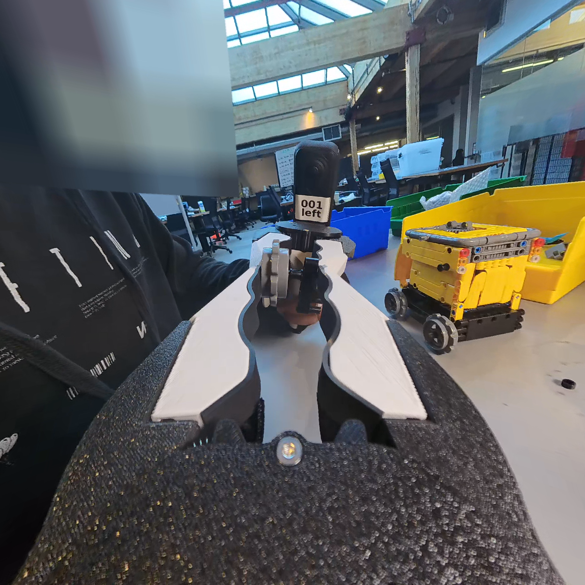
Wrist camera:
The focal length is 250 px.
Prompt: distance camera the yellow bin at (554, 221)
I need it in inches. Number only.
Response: 17.6

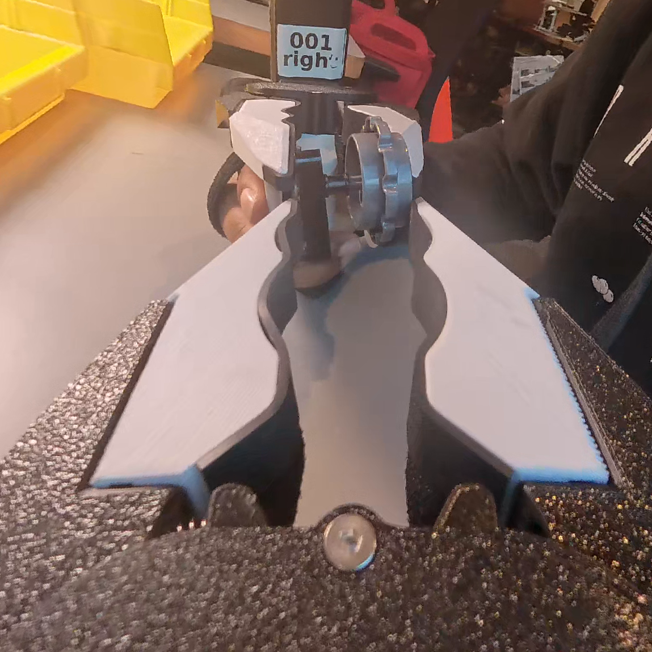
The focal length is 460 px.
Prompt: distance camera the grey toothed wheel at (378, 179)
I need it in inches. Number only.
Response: 4.9

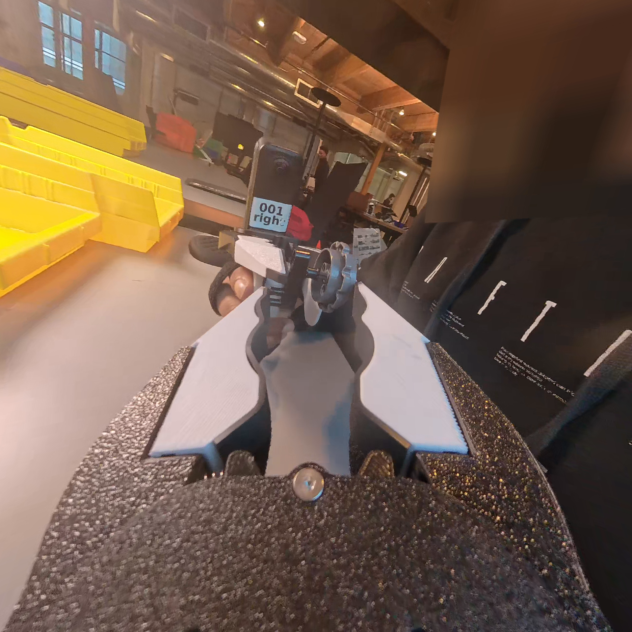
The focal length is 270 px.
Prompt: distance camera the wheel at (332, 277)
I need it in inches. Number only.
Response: 5.4

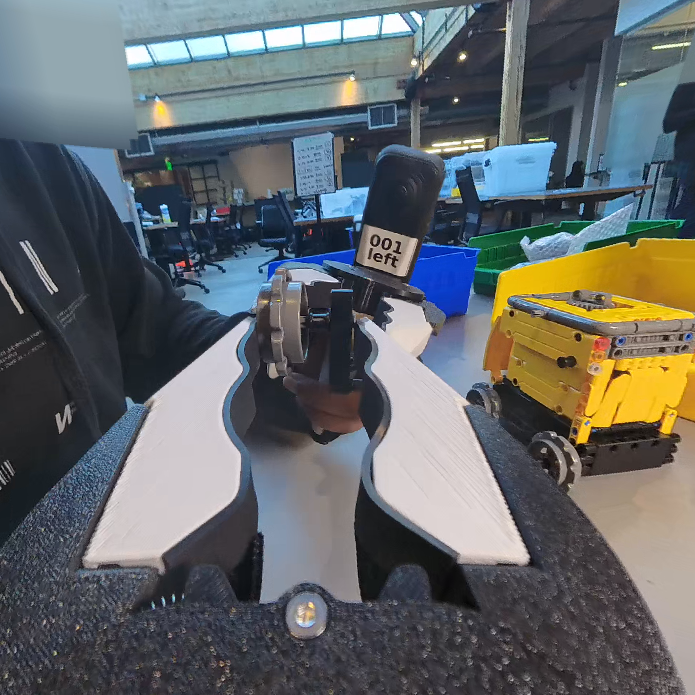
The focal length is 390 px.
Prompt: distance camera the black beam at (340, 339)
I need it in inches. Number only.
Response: 5.6

